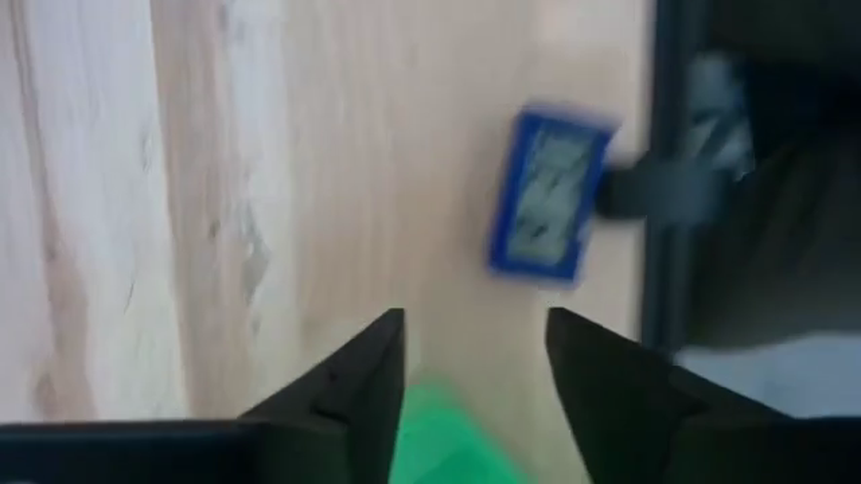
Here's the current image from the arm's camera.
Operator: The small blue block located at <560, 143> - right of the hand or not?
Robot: Yes.
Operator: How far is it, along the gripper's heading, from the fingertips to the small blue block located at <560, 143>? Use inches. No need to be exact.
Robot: About 3 in.
